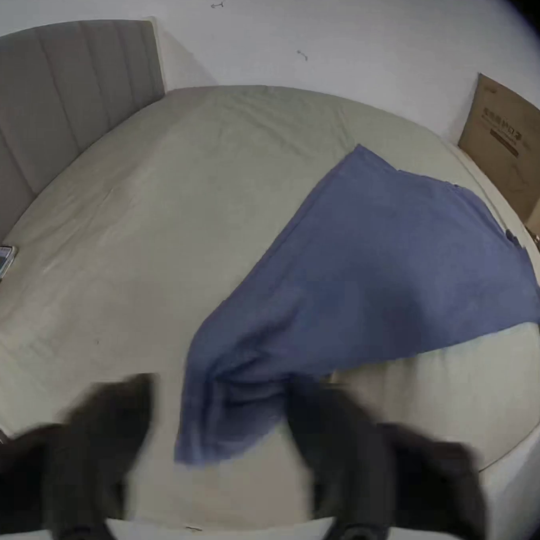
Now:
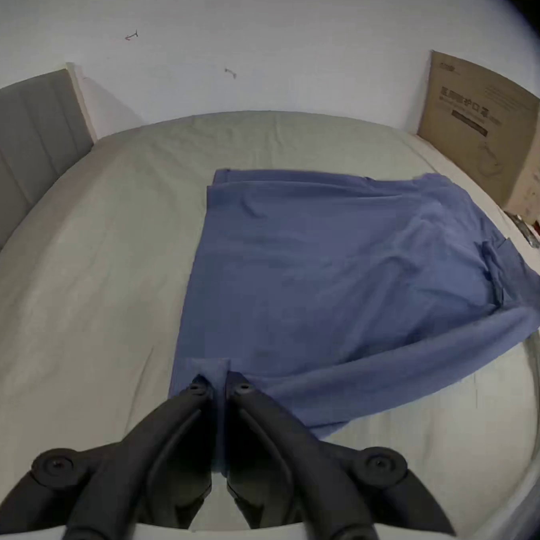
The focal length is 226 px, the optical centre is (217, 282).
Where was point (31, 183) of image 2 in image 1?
[114, 109]
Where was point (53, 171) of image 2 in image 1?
[132, 104]
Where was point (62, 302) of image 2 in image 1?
[180, 184]
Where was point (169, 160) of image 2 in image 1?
[257, 113]
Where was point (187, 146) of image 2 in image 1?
[270, 107]
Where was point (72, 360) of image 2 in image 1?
[200, 221]
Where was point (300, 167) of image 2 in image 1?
[367, 141]
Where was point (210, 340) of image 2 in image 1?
[327, 218]
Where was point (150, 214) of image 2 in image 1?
[255, 142]
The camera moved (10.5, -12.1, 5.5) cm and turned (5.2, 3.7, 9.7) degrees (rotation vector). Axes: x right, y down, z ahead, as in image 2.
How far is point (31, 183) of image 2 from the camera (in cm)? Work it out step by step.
Same point in image 1: (114, 109)
Lens distortion: too large to triangulate
Estimated depth: about 43.4 cm
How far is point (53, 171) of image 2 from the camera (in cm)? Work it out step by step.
Same point in image 1: (132, 104)
Lens distortion: too large to triangulate
Estimated depth: about 51.0 cm
